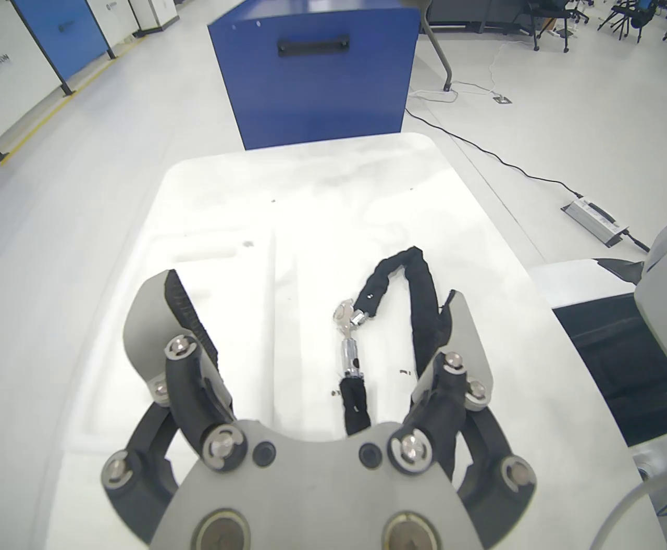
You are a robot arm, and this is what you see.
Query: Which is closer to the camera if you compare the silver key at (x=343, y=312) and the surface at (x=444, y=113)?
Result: silver key at (x=343, y=312)
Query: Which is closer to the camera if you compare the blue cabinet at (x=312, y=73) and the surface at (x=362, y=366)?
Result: surface at (x=362, y=366)
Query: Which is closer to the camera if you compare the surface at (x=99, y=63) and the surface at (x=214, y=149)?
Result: surface at (x=214, y=149)
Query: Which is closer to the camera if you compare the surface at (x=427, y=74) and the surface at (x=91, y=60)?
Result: surface at (x=427, y=74)
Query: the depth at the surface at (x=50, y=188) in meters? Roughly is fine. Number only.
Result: 1.6
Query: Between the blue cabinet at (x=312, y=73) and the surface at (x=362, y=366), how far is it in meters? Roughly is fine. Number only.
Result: 0.6
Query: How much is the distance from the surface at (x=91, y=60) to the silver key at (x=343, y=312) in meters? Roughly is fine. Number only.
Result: 5.5
